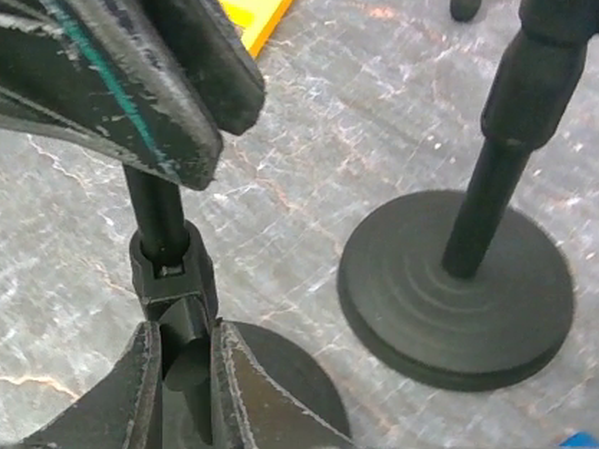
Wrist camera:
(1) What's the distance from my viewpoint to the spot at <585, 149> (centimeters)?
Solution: about 38.5 cm
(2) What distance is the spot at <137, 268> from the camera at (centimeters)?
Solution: about 15.5 cm
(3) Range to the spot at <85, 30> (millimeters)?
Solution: about 98 mm
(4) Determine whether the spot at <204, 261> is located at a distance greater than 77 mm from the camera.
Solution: yep
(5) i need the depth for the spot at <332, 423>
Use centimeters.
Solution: about 26.7 cm
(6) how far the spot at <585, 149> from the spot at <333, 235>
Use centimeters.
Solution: about 15.5 cm
